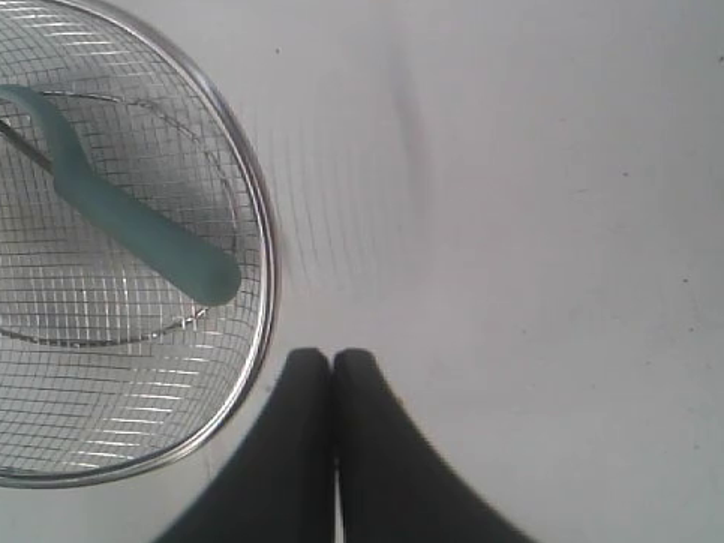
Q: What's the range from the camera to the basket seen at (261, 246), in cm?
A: About 25.0 cm.
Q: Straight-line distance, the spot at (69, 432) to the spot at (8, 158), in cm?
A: About 14.3 cm.
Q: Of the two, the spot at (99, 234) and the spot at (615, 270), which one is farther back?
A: The spot at (99, 234).
